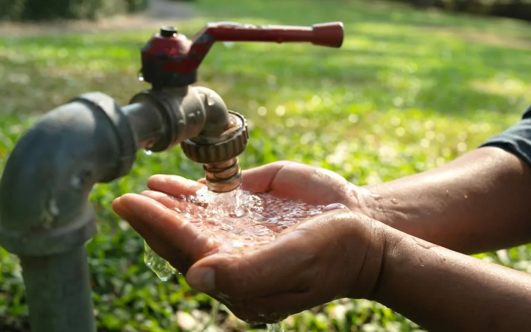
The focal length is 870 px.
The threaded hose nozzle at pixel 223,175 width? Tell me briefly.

2.3 cm wide.

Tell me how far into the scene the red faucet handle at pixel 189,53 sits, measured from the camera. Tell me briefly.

Maybe 47.9 cm.

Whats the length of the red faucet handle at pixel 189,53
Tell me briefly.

Roughly 11.2 cm at its longest.

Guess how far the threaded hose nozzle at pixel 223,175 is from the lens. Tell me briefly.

The threaded hose nozzle at pixel 223,175 sits about 55.3 cm away.

